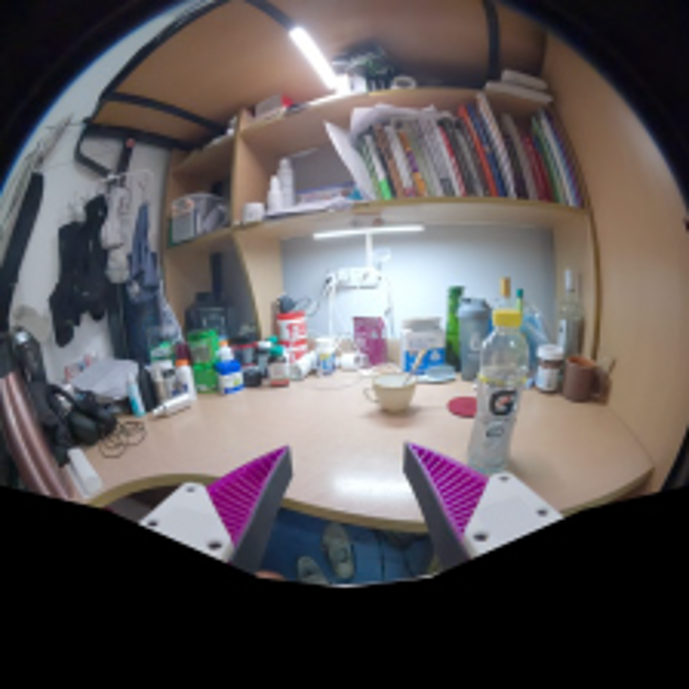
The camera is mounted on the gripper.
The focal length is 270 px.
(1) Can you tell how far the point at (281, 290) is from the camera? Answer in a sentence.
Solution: The depth of the point at (281, 290) is 986 mm.
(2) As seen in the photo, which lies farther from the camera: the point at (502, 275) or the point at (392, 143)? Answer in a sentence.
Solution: Of the pair the point at (502, 275) and the point at (392, 143), the one farther out is the point at (502, 275).
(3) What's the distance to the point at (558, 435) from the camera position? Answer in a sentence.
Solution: From the viewpoint of this photo, the point at (558, 435) is 359 mm away.
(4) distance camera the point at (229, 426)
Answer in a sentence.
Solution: The camera sees the point at (229, 426) at a depth of 513 mm.
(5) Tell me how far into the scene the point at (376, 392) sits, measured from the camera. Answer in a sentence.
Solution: The range from the camera to the point at (376, 392) is 553 mm.
